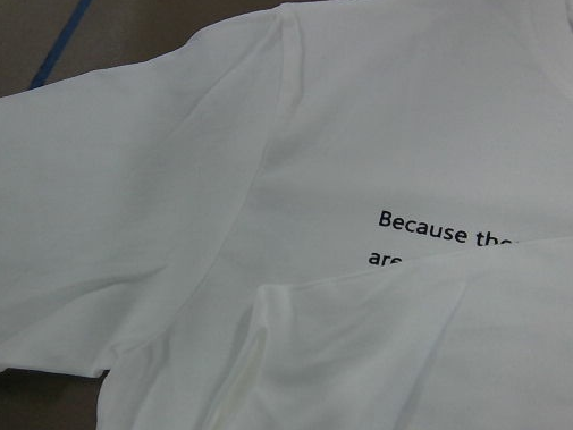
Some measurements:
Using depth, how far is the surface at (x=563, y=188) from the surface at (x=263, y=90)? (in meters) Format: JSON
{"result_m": 0.183}
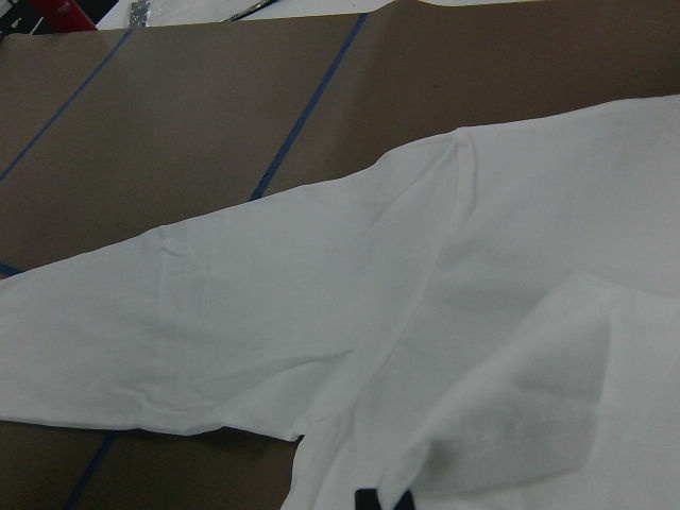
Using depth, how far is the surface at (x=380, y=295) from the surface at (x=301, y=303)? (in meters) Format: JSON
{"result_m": 0.061}
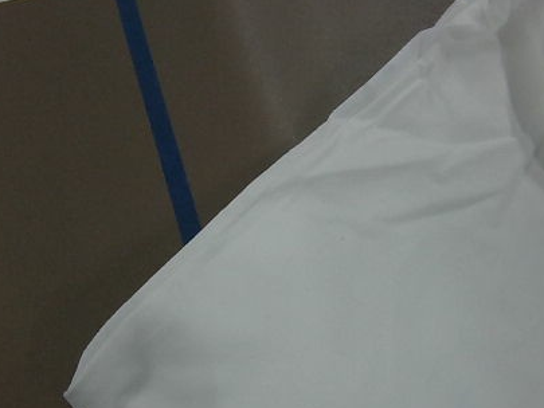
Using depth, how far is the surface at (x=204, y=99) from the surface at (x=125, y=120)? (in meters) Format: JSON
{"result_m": 0.041}
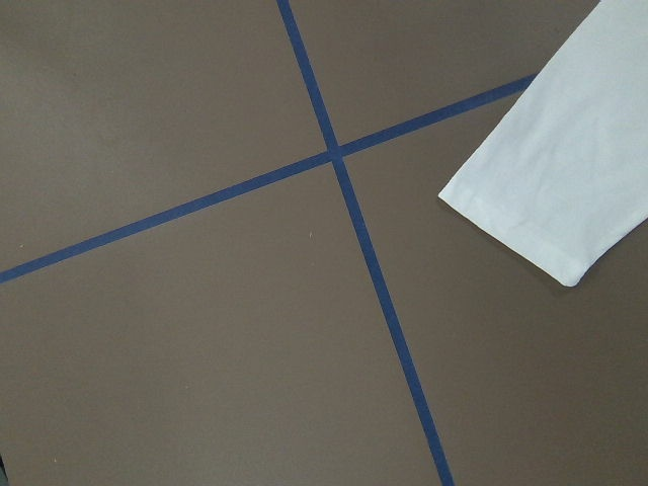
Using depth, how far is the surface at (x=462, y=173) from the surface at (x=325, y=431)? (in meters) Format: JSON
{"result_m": 0.248}
